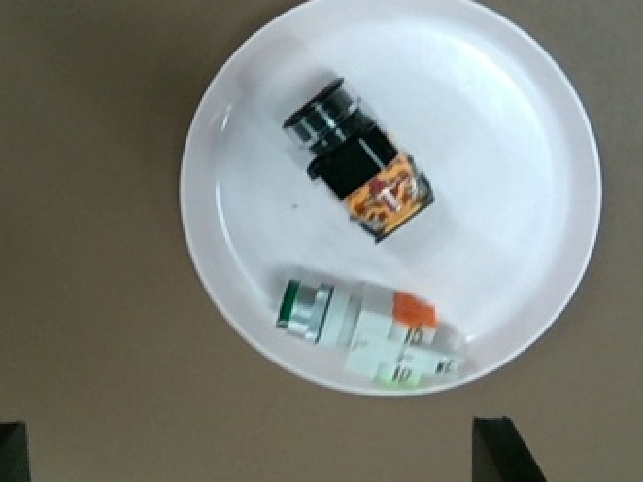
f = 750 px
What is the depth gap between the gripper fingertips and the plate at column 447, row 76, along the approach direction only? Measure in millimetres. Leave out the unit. 178
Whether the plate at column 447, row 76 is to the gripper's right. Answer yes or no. yes
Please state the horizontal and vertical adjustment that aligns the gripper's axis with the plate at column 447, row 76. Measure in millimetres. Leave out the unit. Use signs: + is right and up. [78, 76]
